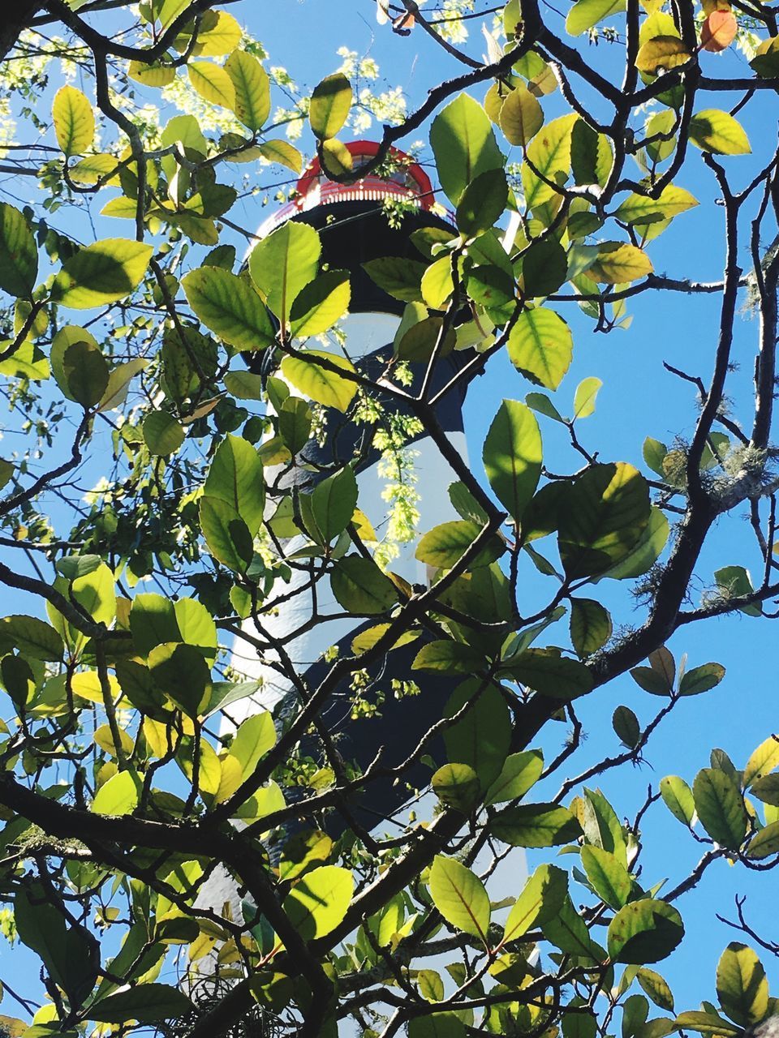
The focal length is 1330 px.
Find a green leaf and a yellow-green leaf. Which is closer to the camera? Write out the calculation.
Green leaf: at (513, 456), depth ≈ 84.8 cm
Yellow-green leaf: at (101, 273), depth ≈ 96.0 cm
Comparison: 84.8 < 96.0
Answer: green leaf
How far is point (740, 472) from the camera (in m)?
1.281
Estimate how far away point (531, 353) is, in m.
0.903
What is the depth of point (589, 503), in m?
0.832
